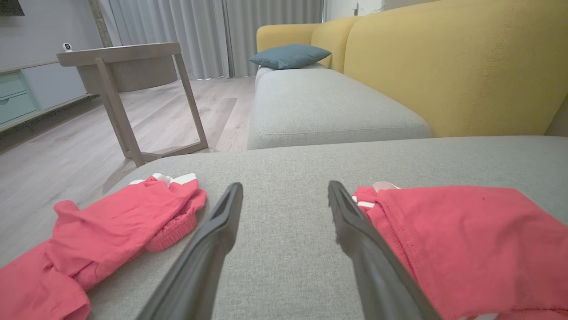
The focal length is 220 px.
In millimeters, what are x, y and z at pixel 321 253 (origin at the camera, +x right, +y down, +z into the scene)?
(39, 87, 225)

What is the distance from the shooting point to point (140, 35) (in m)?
3.147

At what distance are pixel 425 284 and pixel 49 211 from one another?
130.7 cm

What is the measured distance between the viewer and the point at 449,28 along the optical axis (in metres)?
0.617

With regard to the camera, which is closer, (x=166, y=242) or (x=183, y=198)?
(x=166, y=242)

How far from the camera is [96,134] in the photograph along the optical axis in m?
1.594

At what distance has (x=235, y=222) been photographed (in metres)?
0.088

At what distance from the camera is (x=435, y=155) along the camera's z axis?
385 millimetres

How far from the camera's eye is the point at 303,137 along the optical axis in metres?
0.620

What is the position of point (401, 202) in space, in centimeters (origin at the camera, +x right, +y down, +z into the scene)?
(11.7, 3.3, 21.4)

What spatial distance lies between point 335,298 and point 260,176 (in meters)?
0.212

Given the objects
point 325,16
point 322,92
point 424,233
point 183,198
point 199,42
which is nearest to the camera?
point 424,233

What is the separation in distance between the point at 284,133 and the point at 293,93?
0.325m

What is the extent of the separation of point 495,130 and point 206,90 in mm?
2835

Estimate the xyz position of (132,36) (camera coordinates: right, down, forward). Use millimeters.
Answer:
(-2273, -1998, 3144)

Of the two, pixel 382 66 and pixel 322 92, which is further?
pixel 382 66

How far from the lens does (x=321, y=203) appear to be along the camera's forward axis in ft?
0.939

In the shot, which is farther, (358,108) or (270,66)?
(270,66)

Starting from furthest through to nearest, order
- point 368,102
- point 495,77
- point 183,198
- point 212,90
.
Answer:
point 212,90, point 368,102, point 495,77, point 183,198

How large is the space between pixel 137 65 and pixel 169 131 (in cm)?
83.9

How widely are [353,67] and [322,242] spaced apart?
137.3cm

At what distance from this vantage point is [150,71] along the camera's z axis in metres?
0.840

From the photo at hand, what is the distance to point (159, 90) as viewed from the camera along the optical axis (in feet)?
9.399
